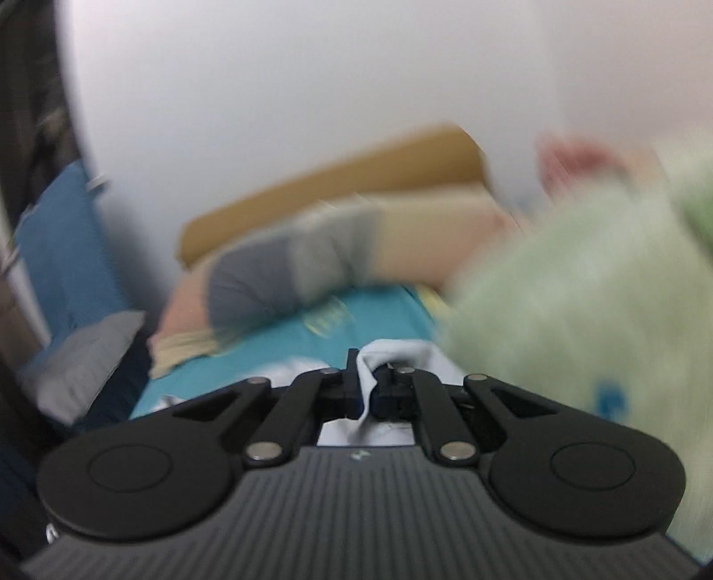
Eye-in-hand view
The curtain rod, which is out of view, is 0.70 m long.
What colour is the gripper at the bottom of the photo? The gripper is black and dark grey.
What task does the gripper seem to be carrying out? It seems to be picking up or handling a piece of white cloth.
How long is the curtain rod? The curtain rod is 0.70 m long.
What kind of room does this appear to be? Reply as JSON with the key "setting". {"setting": "bedroom"}
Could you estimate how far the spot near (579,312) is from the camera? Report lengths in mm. 175 millimetres
